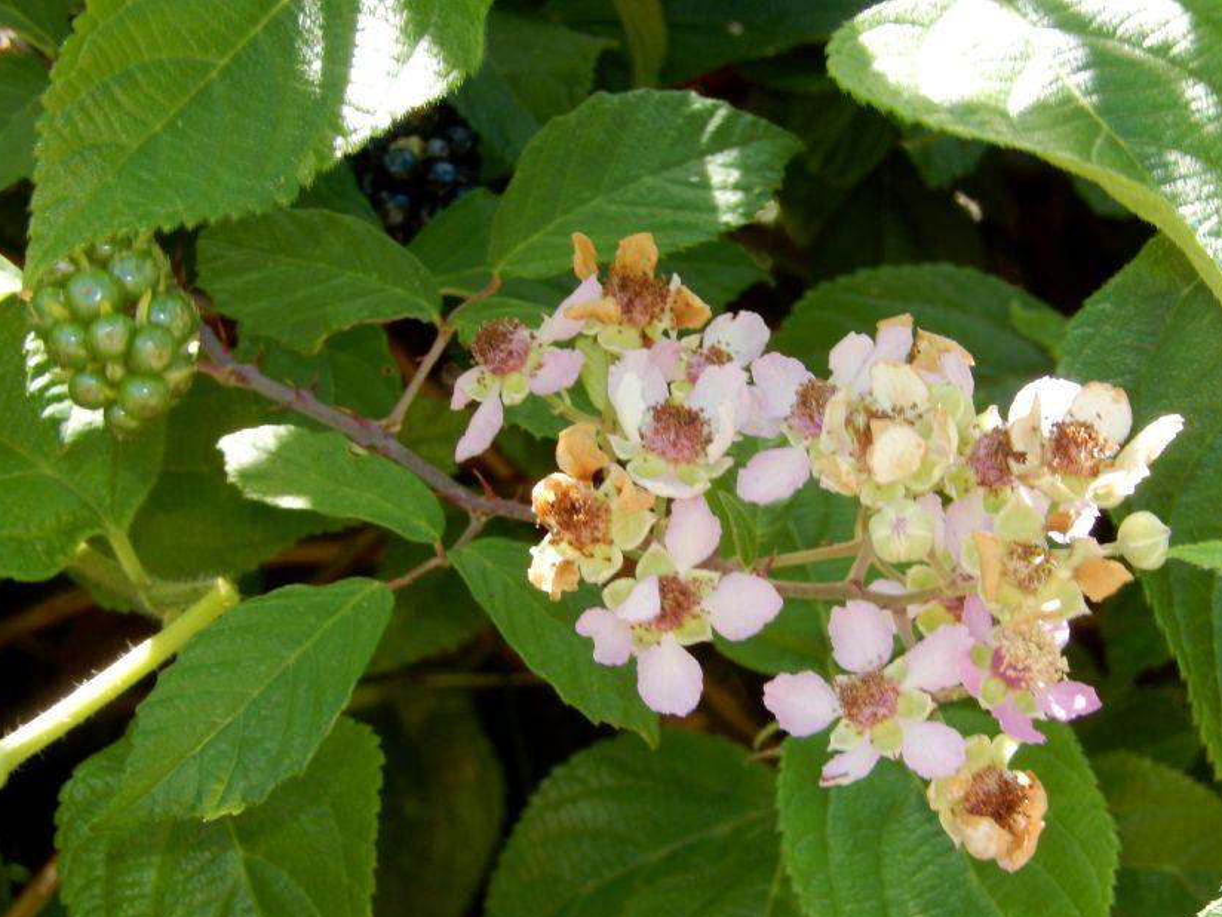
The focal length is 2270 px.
**Give me the depth of the flower cluster @ (917,537). A rough figure will do.**
0.24 m

**How wide should I open the fingers to get around the pink flower @ (676,610)? A rough figure will do.**
0.02 m

**In this image, is the unripe green blackberry @ (117,331) narrower than 0.04 m?**
yes

**How long would the flower cluster @ (917,537) be if I held it up to a ruler? A rough figure will do.**
0.08 m

**What's the straight distance from the pink flower @ (676,610) over to the unripe green blackberry @ (117,331)? A rough figure will do.**
0.07 m

